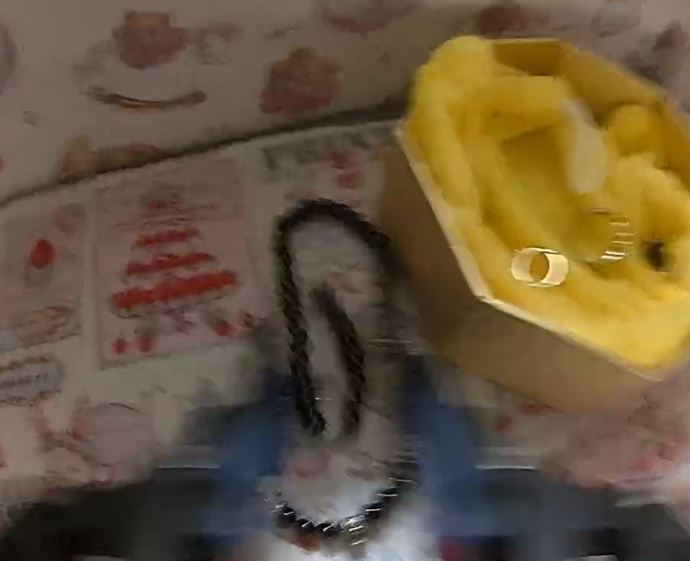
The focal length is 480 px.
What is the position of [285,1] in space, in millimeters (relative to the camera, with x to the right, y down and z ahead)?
(-18, -85, 126)

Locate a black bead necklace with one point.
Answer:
(299,348)

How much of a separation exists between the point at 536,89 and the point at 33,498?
200mm

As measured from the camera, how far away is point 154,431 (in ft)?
0.383

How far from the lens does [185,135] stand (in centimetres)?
16.2

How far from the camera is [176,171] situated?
0.525ft

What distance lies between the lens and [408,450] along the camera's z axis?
0.394 ft

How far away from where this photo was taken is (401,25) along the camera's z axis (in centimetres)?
14.8

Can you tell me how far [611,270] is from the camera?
0.439ft

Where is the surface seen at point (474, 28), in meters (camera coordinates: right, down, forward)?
(0.050, -0.096, 0.158)

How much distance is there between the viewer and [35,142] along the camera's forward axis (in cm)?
13.4

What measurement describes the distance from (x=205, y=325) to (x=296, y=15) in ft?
0.327

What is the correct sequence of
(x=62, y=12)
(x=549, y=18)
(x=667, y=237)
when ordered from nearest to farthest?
(x=62, y=12) → (x=667, y=237) → (x=549, y=18)

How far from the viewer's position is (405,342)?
13.4 centimetres

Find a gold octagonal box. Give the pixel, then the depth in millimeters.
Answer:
(544, 349), 102 millimeters

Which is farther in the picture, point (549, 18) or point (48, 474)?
point (549, 18)

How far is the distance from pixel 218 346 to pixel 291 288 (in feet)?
0.091

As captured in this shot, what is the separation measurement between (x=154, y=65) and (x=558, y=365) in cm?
14.5

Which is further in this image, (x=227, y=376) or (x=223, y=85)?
(x=223, y=85)
